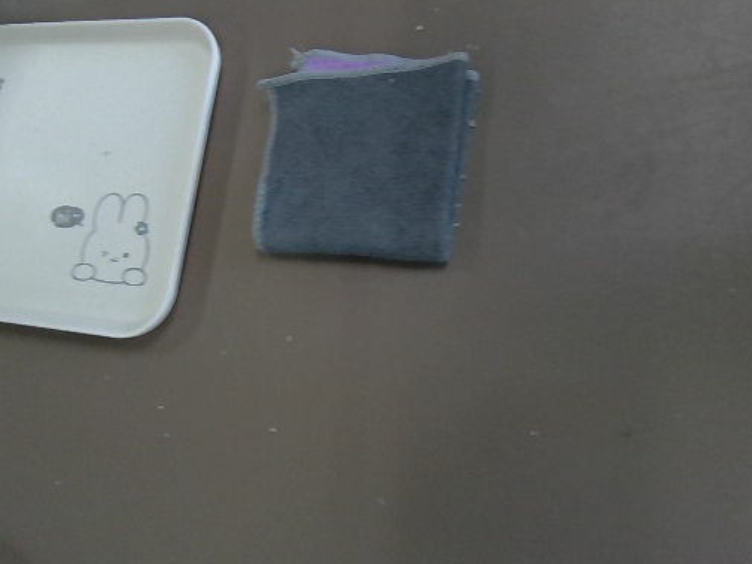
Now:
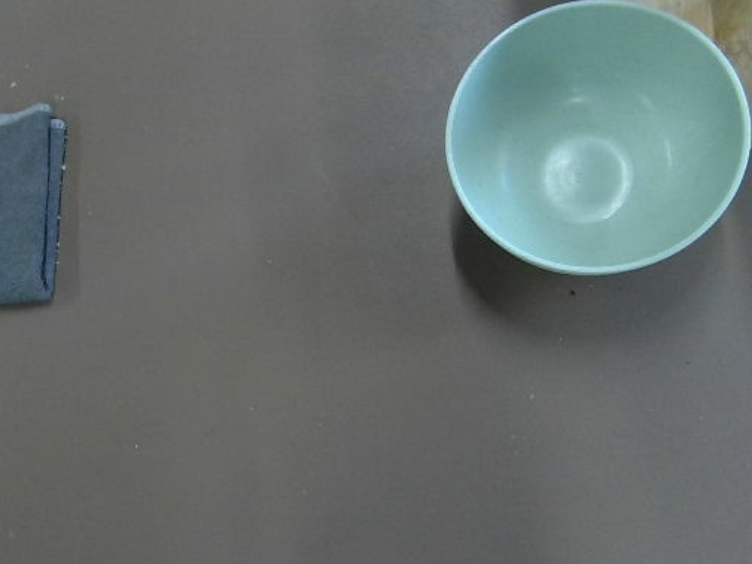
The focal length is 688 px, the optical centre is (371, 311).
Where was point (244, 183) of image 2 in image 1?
[692, 168]
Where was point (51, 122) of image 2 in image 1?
[468, 73]
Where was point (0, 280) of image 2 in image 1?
[397, 235]
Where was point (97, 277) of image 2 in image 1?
[503, 247]
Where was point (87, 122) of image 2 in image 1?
[502, 78]
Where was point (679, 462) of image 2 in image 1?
out of view
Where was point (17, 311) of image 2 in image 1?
[407, 270]
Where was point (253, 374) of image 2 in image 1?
[686, 381]
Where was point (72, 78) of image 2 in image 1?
[488, 28]
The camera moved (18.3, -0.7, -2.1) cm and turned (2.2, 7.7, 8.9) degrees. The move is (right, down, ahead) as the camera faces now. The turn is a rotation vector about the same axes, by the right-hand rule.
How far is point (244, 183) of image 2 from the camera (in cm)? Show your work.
Match in image 1: (692, 168)
Lens distortion: small
Without the rotation = (692, 168) rotated by (-2.2, -7.7, -8.9) degrees = (562, 163)
Parallax in x = 562 - 244 = 318 px
Pixels from centre = 562 - 371 = 191 px
Depth = (focal length · move right - pixels from centre · move ahead) / parallax = (688 · 18.3 - 191 · (-2.1)) / 318 = (12590.4 - (-401.1)) / 318 = 12991.5 / 318 = 40.9 cm
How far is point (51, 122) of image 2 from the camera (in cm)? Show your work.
Match in image 1: (468, 73)
Lens distortion: small
Without the rotation = (468, 73) rotated by (-2.2, -7.7, -8.9) degrees = (340, 99)
Parallax in x = 340 - 51 = 289 px
Pixels from centre = 340 - 371 = -31 px
Depth = (focal length · move right - pixels from centre · move ahead) / parallax = (688 · 18.3 - (-31) · (-2.1)) / 289 = (12590.4 - 65.1) / 289 = 12525.3 / 289 = 43.3 cm
